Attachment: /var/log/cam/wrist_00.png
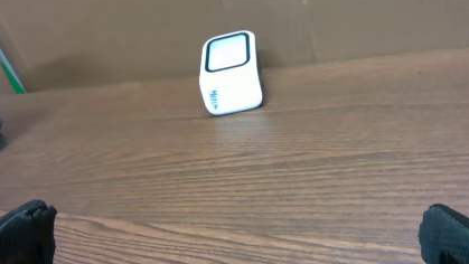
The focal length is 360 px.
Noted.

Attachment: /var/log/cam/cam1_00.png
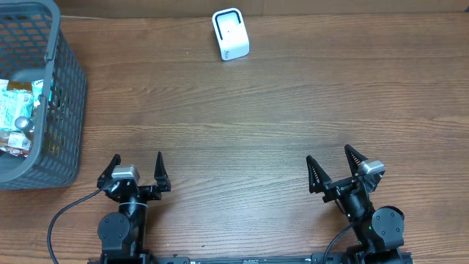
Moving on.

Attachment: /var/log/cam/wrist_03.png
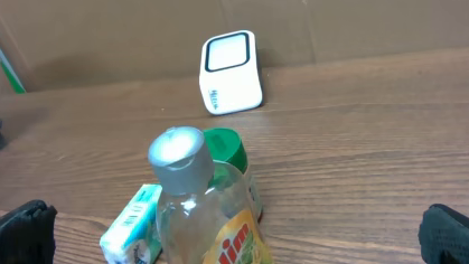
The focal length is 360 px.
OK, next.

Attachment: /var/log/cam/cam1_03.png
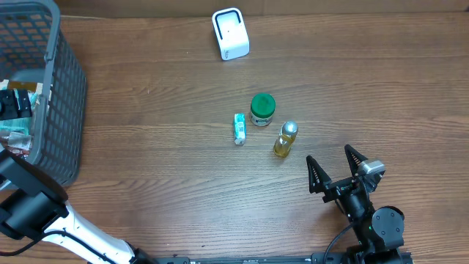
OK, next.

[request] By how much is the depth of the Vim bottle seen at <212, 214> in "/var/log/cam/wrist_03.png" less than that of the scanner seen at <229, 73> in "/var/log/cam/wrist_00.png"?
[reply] 343 millimetres
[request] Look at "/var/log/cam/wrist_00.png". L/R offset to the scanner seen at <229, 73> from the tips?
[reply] 29 millimetres left
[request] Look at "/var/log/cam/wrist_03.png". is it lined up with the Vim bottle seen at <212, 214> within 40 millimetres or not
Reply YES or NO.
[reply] NO
